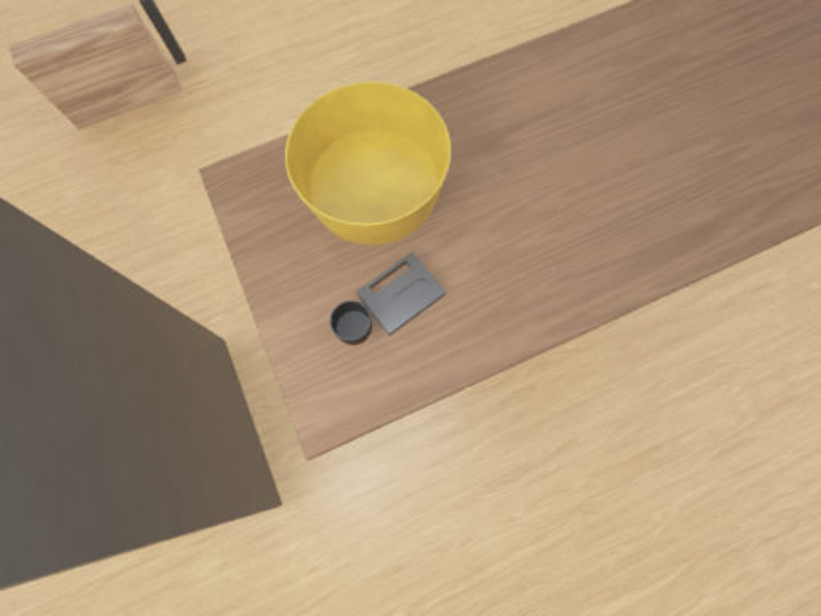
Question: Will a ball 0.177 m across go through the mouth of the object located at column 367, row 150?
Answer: Yes

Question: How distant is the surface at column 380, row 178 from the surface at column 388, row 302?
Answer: 0.227 m

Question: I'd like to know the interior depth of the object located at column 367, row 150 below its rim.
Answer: 0.098 m

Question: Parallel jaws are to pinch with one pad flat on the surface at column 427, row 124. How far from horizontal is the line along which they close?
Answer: 9°

